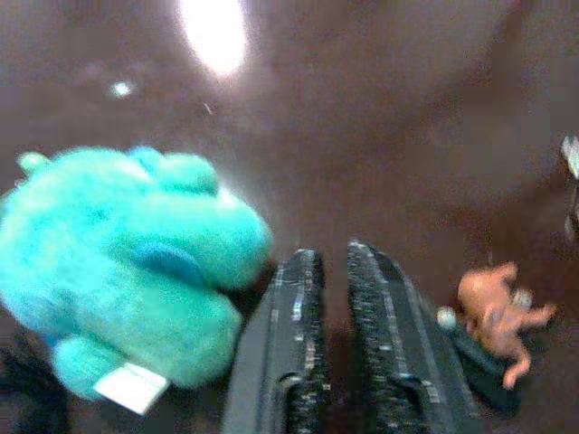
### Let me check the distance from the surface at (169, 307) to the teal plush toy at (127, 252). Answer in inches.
It comes to 0.9 inches.

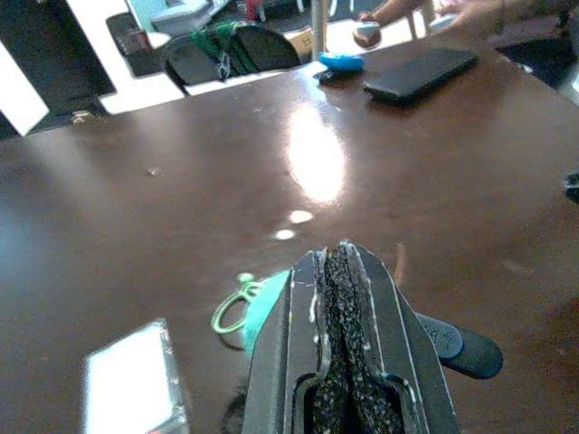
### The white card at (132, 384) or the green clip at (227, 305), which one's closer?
The nearer one is the white card.

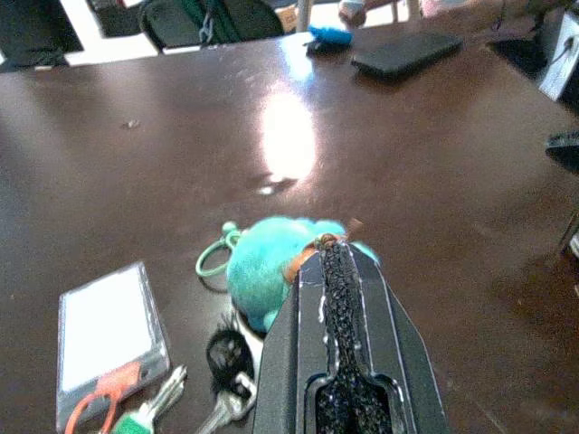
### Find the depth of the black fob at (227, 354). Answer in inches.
It's about 8.2 inches away.

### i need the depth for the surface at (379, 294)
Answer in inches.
Depth: 3.3 inches.

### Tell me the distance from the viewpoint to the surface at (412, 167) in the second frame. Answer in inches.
Roughly 14.9 inches from the viewpoint.

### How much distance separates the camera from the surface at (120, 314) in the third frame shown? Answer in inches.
Close to 9.3 inches.

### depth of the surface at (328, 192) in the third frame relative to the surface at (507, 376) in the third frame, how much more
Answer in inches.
About 5.2 inches further away.

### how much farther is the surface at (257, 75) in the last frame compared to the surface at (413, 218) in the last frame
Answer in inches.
It's 10.2 inches deeper.

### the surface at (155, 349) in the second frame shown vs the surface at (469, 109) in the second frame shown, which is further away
The surface at (469, 109) in the second frame shown sits farther back.

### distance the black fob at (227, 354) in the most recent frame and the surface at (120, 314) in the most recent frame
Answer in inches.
Around 3.2 inches.

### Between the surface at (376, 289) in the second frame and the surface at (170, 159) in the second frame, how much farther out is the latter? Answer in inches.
17.0 inches farther.

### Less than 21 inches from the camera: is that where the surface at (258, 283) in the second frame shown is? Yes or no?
yes

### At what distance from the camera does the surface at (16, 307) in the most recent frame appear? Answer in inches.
9.8 inches, roughly.

